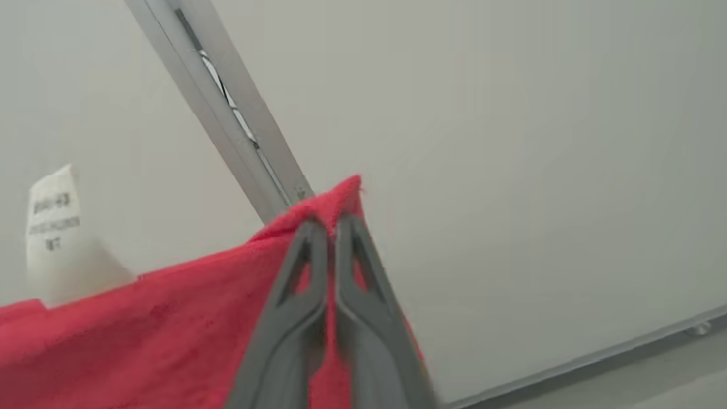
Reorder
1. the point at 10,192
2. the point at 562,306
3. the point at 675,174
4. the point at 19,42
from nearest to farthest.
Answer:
the point at 19,42 < the point at 10,192 < the point at 675,174 < the point at 562,306

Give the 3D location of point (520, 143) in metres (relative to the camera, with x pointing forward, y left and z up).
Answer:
(0.551, -0.177, 0.069)

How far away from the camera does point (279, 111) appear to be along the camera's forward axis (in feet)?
1.670

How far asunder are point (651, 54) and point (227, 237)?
51.7 centimetres

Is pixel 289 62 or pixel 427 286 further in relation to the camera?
pixel 427 286

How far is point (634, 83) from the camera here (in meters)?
0.528

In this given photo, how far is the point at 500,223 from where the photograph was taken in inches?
23.68

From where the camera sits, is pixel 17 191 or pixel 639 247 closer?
pixel 17 191

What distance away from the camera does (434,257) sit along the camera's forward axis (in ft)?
2.028

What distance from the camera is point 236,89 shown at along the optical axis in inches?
19.34

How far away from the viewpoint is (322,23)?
1.537 ft

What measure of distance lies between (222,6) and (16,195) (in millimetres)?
333

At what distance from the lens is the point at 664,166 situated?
57.9cm

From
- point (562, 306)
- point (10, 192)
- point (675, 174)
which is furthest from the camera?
point (562, 306)

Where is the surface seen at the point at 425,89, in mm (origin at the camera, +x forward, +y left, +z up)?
(512, -67, 123)

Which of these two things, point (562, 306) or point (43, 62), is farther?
point (562, 306)

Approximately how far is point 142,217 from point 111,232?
4.4cm

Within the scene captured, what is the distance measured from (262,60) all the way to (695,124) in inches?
19.40

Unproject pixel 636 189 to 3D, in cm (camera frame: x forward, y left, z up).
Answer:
(59.2, -32.4, 1.9)

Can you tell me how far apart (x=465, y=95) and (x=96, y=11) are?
0.395 meters

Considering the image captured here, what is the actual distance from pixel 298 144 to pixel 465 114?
7.45 inches

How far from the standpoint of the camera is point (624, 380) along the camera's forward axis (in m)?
0.716

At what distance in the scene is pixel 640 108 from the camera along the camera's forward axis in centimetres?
54.2
